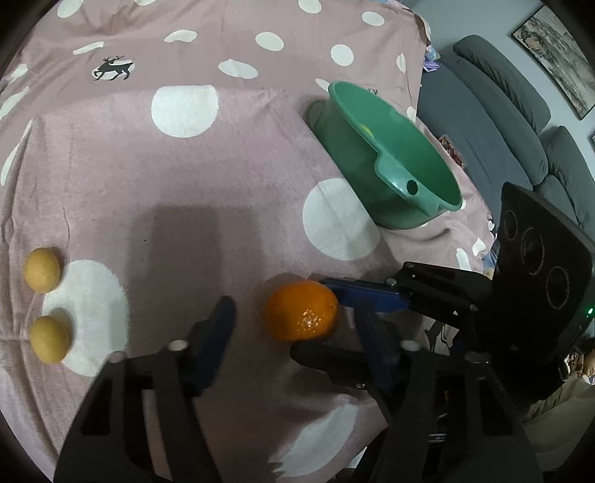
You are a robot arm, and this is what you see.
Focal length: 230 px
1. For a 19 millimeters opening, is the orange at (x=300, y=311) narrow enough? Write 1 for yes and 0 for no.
0
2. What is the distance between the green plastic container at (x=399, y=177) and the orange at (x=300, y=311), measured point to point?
About 124 millimeters.
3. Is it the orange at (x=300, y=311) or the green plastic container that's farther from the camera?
The green plastic container.
